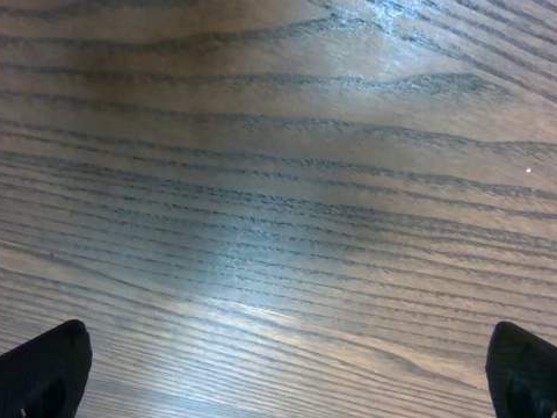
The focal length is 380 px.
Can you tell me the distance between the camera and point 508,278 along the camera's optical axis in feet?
0.531

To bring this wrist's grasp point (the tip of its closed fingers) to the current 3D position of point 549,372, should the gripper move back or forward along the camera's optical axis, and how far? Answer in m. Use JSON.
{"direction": "back", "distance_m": 0.027}

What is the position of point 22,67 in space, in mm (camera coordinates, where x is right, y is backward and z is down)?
(-82, -120, -45)

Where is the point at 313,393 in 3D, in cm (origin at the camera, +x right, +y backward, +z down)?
(1.9, -19.8, 9.7)

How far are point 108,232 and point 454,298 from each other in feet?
0.494

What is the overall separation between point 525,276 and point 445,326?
41 mm

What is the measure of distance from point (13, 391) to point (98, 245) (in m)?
0.087

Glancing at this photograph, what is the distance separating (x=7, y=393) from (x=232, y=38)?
0.105 m

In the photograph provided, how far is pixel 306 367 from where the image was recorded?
0.618 ft

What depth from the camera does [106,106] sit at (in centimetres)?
12.6

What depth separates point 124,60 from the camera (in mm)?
119

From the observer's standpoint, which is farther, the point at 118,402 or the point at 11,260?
the point at 118,402

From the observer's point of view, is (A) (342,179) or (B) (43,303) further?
(B) (43,303)

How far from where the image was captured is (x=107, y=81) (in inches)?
4.82

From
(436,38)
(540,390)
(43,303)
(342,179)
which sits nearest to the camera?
(540,390)

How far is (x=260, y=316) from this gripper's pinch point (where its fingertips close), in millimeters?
78

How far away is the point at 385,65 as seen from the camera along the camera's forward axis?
0.395 ft

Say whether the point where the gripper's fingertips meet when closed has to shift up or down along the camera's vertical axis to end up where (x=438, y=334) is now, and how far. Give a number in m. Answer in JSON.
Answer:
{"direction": "down", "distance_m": 0.026}

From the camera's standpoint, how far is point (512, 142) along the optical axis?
133 mm

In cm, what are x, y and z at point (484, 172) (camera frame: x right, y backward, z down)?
(7.6, -13.8, -1.4)

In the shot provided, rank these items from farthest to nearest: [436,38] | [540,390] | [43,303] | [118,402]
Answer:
[118,402] > [43,303] > [436,38] > [540,390]

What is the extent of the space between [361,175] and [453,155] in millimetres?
34

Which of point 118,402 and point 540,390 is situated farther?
point 118,402

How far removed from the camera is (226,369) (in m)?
0.189

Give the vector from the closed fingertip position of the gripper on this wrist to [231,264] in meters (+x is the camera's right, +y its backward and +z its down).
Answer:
(-0.020, -0.062, -0.011)

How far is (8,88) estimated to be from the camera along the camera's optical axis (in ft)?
0.404

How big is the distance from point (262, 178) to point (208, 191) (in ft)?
0.069
